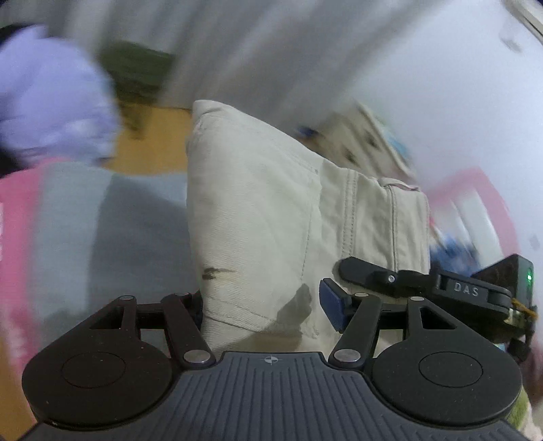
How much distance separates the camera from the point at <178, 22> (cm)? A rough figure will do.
75 cm
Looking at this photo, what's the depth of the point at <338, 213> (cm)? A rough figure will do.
18 cm
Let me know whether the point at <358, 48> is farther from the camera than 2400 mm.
no
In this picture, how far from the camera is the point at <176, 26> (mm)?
760 mm
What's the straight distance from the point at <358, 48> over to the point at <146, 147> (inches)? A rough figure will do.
47 in
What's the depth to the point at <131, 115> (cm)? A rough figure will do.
93 cm
